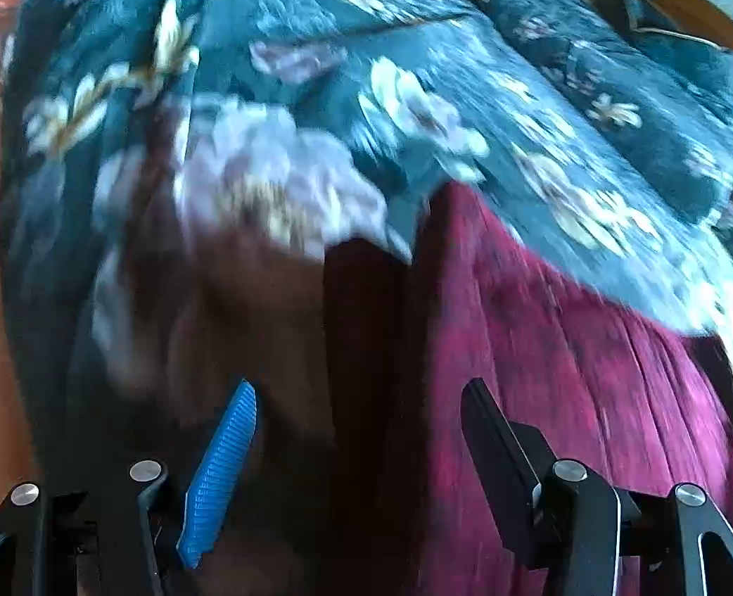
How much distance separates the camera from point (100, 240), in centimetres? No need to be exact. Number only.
20

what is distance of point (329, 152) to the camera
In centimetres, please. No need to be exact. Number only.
33

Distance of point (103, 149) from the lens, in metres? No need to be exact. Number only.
0.23

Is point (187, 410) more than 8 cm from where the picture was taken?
yes

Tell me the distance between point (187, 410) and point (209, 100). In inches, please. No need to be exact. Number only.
10

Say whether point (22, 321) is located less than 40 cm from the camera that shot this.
yes

